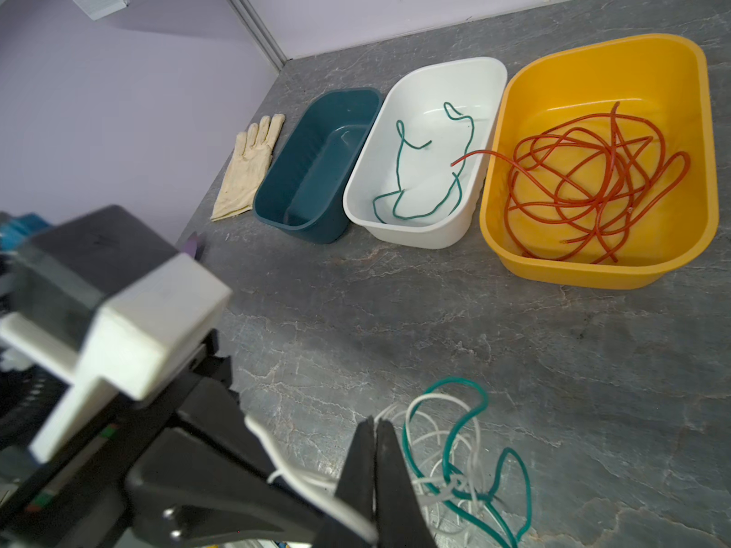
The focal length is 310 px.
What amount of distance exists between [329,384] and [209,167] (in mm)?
629

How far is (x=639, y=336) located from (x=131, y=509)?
351 millimetres

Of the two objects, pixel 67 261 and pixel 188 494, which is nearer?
pixel 67 261

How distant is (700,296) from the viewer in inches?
9.75

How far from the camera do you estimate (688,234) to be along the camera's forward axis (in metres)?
0.231

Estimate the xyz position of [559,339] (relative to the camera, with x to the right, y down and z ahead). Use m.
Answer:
(0.180, 0.057, 0.283)

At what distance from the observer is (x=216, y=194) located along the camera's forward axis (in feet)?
2.268

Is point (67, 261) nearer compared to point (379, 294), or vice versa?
point (67, 261)

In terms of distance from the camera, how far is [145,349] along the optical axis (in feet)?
0.269

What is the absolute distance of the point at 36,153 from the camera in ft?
1.759

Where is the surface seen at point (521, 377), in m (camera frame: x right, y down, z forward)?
(0.145, 0.090, 0.286)

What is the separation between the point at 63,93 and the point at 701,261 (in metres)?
0.916

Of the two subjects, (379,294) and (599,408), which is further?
(379,294)

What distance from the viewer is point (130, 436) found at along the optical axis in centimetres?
12.9

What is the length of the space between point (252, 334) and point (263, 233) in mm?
175

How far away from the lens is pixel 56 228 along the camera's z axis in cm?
8.2

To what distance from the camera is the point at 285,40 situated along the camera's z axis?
776mm

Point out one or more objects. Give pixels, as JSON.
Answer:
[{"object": "lone green cable", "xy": [399, 165]}, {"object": "red-orange cables", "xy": [594, 185]}]
